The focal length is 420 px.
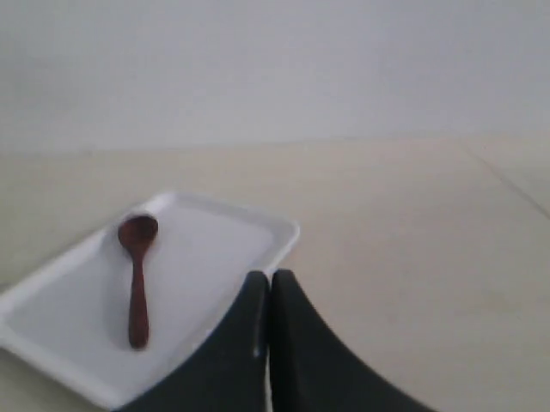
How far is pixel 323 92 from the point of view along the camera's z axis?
0.650 m

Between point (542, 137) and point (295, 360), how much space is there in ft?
2.464

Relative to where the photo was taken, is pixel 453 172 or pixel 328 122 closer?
pixel 453 172

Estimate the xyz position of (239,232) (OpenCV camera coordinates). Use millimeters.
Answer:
(-37, 47, 460)

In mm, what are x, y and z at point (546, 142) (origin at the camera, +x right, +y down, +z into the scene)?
(424, -71, 665)

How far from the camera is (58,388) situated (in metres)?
0.296

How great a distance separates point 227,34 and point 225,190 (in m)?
0.225

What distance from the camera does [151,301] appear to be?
36.9 centimetres

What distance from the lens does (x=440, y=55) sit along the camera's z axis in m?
0.636

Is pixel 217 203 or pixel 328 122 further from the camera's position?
pixel 328 122

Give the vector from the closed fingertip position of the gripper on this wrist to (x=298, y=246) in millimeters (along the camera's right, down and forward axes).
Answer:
(26, 28, 316)

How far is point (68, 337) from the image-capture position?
33.5 centimetres

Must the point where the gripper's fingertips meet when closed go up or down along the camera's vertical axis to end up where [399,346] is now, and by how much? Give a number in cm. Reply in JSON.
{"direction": "down", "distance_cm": 8.8}

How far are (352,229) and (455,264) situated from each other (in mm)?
107

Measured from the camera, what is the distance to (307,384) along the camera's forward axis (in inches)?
2.60

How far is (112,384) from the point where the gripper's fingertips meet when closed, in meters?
0.235

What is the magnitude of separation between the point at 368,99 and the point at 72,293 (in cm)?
49.1

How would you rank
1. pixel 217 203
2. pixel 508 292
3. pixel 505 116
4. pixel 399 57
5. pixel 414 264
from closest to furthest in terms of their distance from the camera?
pixel 508 292 < pixel 414 264 < pixel 217 203 < pixel 399 57 < pixel 505 116

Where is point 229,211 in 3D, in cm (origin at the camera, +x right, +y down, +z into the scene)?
(-5.1, 2.7, 49.3)

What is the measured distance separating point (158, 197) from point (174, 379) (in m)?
0.465

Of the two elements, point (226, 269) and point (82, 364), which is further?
point (226, 269)

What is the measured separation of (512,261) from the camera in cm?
41.2

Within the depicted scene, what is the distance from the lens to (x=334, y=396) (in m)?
0.063

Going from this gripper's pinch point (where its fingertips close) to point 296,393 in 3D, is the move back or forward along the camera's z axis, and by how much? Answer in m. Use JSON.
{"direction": "back", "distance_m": 0.056}

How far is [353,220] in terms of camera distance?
47.9 centimetres

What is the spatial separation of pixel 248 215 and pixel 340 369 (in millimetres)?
413

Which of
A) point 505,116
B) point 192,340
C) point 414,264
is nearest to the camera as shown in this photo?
point 192,340
